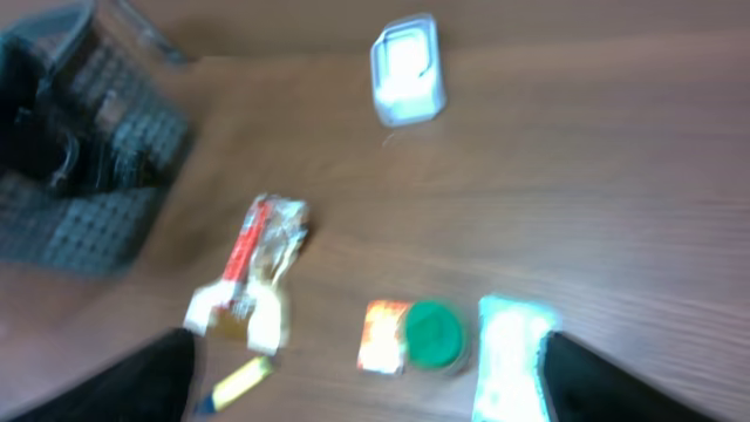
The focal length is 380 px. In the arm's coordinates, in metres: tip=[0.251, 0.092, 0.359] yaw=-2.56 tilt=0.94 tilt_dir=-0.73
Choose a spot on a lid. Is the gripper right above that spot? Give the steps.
Lid: pixel (434, 327)
Where the gripper would land: (489, 390)
Offset right in the picture ≈ -0.039 m
Offset up in the picture ≈ 0.055 m
Picture right, in the arm's axes = (cos(yaw), sin(yaw)) = (cos(-2.56), sin(-2.56)) = (-0.836, -0.549)
Picture up, in the arm's axes = (-sin(yaw), cos(yaw)) = (0.549, -0.836)
Move = offset right · picture right + offset up · picture up = -0.039 · (-0.836, -0.549) + 0.055 · (0.549, -0.836) = (0.063, -0.025) m
Target = tip + move = (0.251, 0.092) + (0.063, -0.025) = (0.314, 0.067) m
Distance to move = √(0.063² + (-0.025)²) = 0.068 m
Lined up (within 0.02 m)? 0.068 ≥ 0.02, so no
